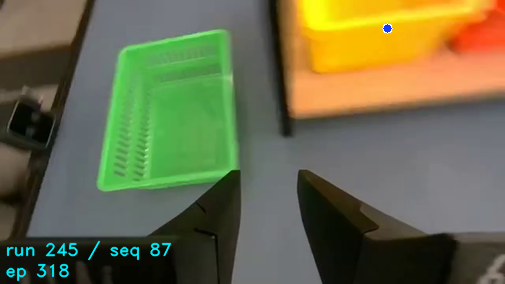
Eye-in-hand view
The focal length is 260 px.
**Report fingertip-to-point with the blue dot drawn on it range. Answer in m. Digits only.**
0.154

